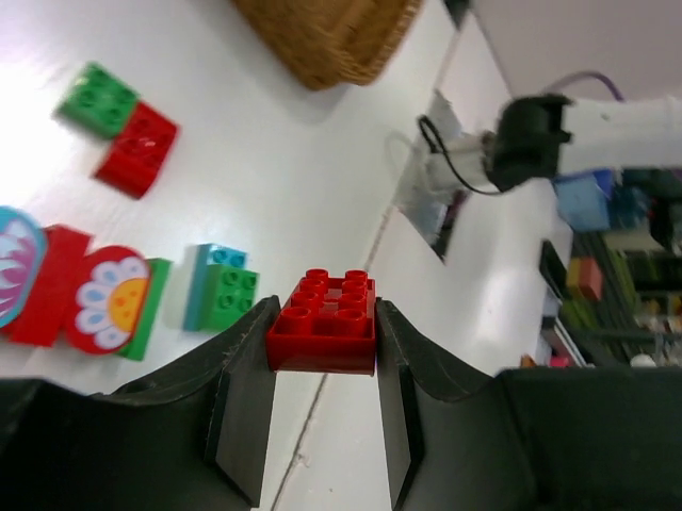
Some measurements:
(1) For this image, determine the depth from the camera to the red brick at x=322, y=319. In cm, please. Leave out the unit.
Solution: 12.6
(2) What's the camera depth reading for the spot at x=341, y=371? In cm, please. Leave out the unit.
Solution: 12.2
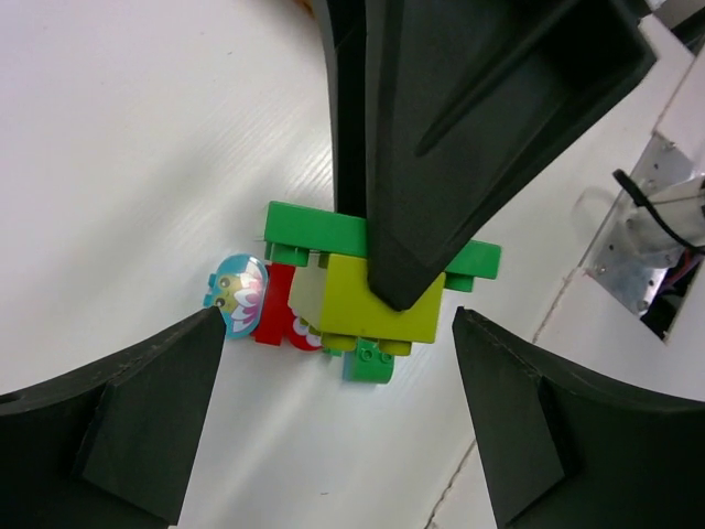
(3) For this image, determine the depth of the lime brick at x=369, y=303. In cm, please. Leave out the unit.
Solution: 10.4
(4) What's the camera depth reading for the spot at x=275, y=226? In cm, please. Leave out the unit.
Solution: 9.7
